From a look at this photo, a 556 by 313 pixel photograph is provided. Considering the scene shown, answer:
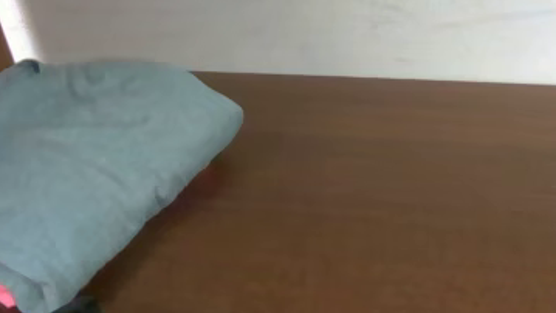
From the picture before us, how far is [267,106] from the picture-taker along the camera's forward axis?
56.7 cm

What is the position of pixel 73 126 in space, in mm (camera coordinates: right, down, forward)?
(-153, -23, 407)

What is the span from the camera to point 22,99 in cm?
45.5

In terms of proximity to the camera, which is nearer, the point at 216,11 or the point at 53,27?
the point at 216,11

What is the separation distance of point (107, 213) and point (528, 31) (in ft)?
1.535

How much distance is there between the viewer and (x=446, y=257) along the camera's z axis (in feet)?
1.107

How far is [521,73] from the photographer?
0.558m

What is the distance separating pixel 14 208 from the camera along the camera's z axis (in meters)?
0.350

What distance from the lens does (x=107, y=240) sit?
0.354 metres

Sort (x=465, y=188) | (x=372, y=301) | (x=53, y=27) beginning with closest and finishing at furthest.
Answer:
(x=372, y=301), (x=465, y=188), (x=53, y=27)

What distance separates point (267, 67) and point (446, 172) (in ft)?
1.007

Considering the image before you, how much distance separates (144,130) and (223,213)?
3.46 inches

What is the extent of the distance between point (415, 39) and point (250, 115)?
21.4 centimetres

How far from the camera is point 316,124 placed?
52.0cm

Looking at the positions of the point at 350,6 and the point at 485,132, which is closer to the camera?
the point at 485,132

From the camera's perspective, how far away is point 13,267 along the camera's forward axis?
12.47 inches

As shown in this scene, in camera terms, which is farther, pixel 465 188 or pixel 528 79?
pixel 528 79

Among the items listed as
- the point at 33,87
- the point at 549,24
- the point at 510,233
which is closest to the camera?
the point at 510,233

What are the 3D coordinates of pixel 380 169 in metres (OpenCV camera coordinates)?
(0.091, 0.012, 0.437)

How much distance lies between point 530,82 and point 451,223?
29.0 centimetres

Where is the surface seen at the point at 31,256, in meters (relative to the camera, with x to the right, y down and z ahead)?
(-0.144, 0.059, 0.323)

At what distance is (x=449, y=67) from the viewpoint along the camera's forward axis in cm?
58.1

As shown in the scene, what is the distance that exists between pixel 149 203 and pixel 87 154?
0.057m
